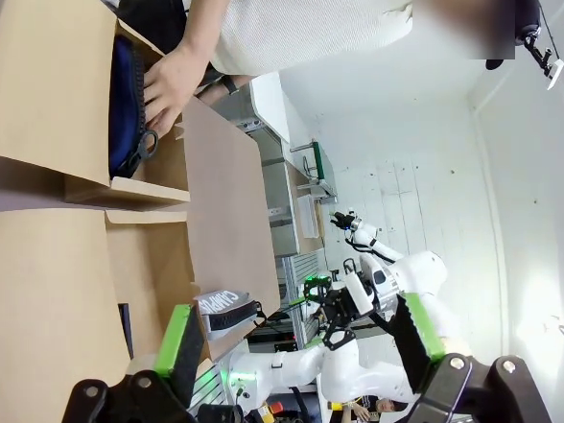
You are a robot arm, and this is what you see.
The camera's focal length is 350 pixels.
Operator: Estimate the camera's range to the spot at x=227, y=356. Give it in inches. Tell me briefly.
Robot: The estimated depth of the spot at x=227, y=356 from the camera is 39.6 in.
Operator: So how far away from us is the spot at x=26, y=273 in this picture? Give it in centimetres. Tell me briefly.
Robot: From the lens, the spot at x=26, y=273 is about 23.0 cm away.
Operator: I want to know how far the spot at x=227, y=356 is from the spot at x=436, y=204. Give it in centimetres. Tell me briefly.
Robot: Going straight from the spot at x=227, y=356 to the spot at x=436, y=204 covers 274.7 cm.
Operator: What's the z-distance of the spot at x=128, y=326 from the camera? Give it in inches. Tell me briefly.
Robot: The estimated depth of the spot at x=128, y=326 from the camera is 16.5 in.
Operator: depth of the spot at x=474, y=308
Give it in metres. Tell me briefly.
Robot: Relative to the camera, the spot at x=474, y=308 sits at a depth of 2.898 m.
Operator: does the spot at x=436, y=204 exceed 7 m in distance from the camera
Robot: No
